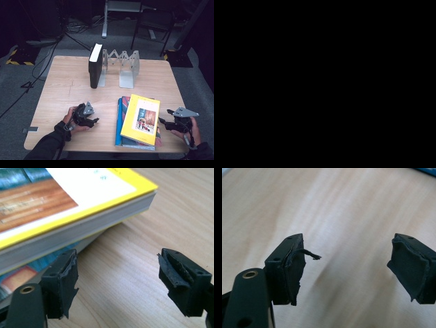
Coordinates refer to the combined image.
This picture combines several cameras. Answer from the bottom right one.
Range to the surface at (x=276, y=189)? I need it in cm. Estimated at 16.6 cm.
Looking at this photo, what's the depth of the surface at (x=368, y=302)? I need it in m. Maybe 0.106 m.
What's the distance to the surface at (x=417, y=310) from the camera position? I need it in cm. The camera is 9.8 cm from the surface at (x=417, y=310).
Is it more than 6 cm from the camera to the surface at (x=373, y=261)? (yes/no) yes
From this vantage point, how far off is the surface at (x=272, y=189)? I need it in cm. Around 16.6 cm.
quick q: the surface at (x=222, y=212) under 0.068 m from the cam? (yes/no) no
